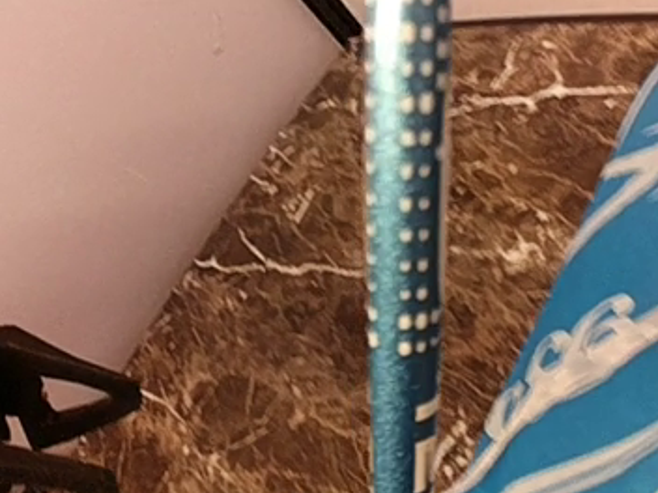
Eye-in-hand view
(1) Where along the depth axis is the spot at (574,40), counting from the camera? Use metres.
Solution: 0.525 metres
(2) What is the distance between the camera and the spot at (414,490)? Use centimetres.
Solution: 6.8 centimetres
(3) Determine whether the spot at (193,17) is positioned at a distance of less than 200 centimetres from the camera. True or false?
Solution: True
